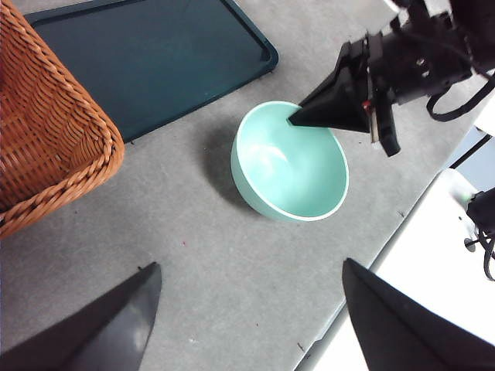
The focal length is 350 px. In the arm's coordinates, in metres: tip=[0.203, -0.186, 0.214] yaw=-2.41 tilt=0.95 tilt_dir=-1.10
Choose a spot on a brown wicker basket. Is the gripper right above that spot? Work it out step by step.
Brown wicker basket: pixel (63, 147)
Where the gripper would land: (172, 344)
Gap right in the image ≈ -0.111 m
Gap up in the image ≈ 0.141 m
Image right, in the arm's axes = (cos(yaw), sin(yaw)) = (cos(-2.41), sin(-2.41)) = (-0.744, -0.668)
Image up, in the arm's axes = (-sin(yaw), cos(yaw)) = (0.668, -0.744)
Move = gap right × image right + gap up × image up = -0.111 × (-0.744, -0.668) + 0.141 × (0.668, -0.744) = (0.177, -0.031) m
New position = tip + move = (0.203, -0.186) + (0.177, -0.031) = (0.380, -0.217) m
Distance to move = √(0.177² + (-0.031)²) = 0.180 m
Lined up (within 0.02 m)? 0.180 ≥ 0.02, so no
